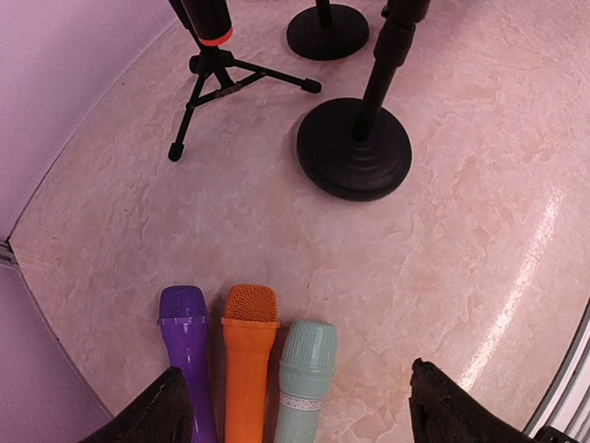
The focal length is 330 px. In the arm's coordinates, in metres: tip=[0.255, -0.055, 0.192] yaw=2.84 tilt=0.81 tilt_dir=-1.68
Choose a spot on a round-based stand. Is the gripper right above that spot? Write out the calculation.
Round-based stand: at (351, 170)
Where the gripper would land: (343, 349)
Offset right in the image ≈ 0.019 m
Offset up in the image ≈ 0.155 m
Image right, in the arm's axes = (cos(yaw), sin(yaw)) = (cos(2.84), sin(2.84)) = (-0.955, 0.297)
Image up, in the arm's axes = (-sin(yaw), cos(yaw)) = (-0.297, -0.955)
Move = offset right × image right + offset up × image up = 0.019 × (-0.955, 0.297) + 0.155 × (-0.297, -0.955) = (-0.064, -0.142) m
New position = tip + move = (0.255, -0.055) + (-0.064, -0.142) = (0.191, -0.197) m
Length of the move = √((-0.064)² + (-0.142)²) = 0.156 m
Lined up (within 0.02 m)? 0.156 ≥ 0.02, so no
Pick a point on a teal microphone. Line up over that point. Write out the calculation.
Teal microphone: at (308, 362)
Where the gripper would land: (343, 349)
Offset right in the image ≈ -0.024 m
Offset up in the image ≈ -0.007 m
Image right, in the arm's axes = (cos(yaw), sin(yaw)) = (cos(2.84), sin(2.84)) = (-0.955, 0.297)
Image up, in the arm's axes = (-sin(yaw), cos(yaw)) = (-0.297, -0.955)
Move = offset right × image right + offset up × image up = -0.024 × (-0.955, 0.297) + (-0.007) × (-0.297, -0.955) = (0.025, 0.000) m
New position = tip + move = (0.255, -0.055) + (0.025, 0.000) = (0.280, -0.055) m
Length of the move = √(0.025² + 0.000²) = 0.025 m
Lined up before the move (within 0.02 m)? 0.025 ≥ 0.02, so no
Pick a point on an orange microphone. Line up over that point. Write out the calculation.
Orange microphone: at (251, 316)
Where the gripper would land: (343, 349)
Offset right in the image ≈ -0.067 m
Offset up in the image ≈ 0.030 m
Image right, in the arm's axes = (cos(yaw), sin(yaw)) = (cos(2.84), sin(2.84)) = (-0.955, 0.297)
Image up, in the arm's axes = (-sin(yaw), cos(yaw)) = (-0.297, -0.955)
Move = offset right × image right + offset up × image up = -0.067 × (-0.955, 0.297) + 0.030 × (-0.297, -0.955) = (0.055, -0.049) m
New position = tip + move = (0.255, -0.055) + (0.055, -0.049) = (0.310, -0.104) m
Length of the move = √(0.055² + (-0.049)²) = 0.074 m
Lined up before the move (within 0.02 m)? 0.074 ≥ 0.02, so no
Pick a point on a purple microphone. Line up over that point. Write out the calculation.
Purple microphone: at (182, 320)
Where the gripper would land: (343, 349)
Offset right in the image ≈ -0.128 m
Offset up in the image ≈ 0.025 m
Image right, in the arm's axes = (cos(yaw), sin(yaw)) = (cos(2.84), sin(2.84)) = (-0.955, 0.297)
Image up, in the arm's axes = (-sin(yaw), cos(yaw)) = (-0.297, -0.955)
Move = offset right × image right + offset up × image up = -0.128 × (-0.955, 0.297) + 0.025 × (-0.297, -0.955) = (0.115, -0.062) m
New position = tip + move = (0.255, -0.055) + (0.115, -0.062) = (0.370, -0.117) m
Length of the move = √(0.115² + (-0.062)²) = 0.131 m
Lined up before the move (within 0.02 m)? 0.131 ≥ 0.02, so no
